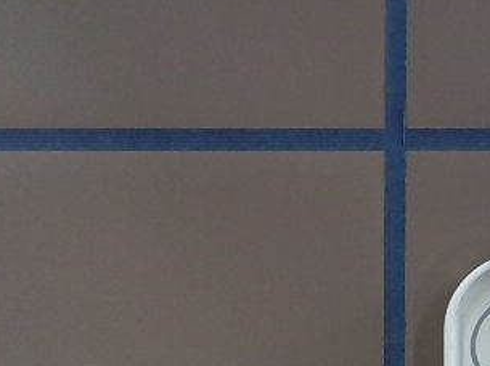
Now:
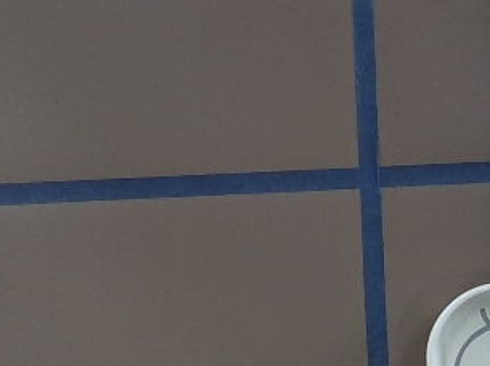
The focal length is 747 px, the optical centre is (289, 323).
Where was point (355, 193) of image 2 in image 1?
[380, 155]
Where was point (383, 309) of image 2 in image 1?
[402, 274]
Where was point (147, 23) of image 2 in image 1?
out of view
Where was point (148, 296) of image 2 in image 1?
[164, 250]
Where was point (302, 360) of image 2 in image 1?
[318, 323]
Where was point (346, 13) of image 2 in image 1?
out of view
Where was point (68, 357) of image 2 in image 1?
[79, 309]
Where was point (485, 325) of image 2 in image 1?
out of view
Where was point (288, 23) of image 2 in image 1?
out of view
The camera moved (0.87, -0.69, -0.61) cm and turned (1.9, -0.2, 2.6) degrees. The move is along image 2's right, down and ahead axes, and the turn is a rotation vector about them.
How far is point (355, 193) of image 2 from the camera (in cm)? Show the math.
In image 1: (380, 155)
Lens distortion: small
Corrected for the turn = (380, 155) rotated by (-1.9, 0.2, -2.6) degrees = (375, 177)
Parallax in x = 375 - 355 = 20 px
Pixels from centre = 375 - 289 = 86 px
Depth = (focal length * move right - pixels from centre * move ahead) / parallax = (747 * 0.87 - 86 * (-0.61)) / 20 = (649.89 - (-52.46)) / 20 = 702.35 / 20 = 35.1 cm
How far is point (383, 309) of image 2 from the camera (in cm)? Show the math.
In image 1: (402, 274)
Lens distortion: small
Corrected for the turn = (402, 274) rotated by (-1.9, 0.2, -2.6) degrees = (403, 294)
Parallax in x = 403 - 383 = 20 px
Pixels from centre = 403 - 289 = 114 px
Depth = (focal length * move right - pixels from centre * move ahead) / parallax = (747 * 0.87 - 114 * (-0.61)) / 20 = (649.89 - (-69.54)) / 20 = 719.43 / 20 = 36.0 cm
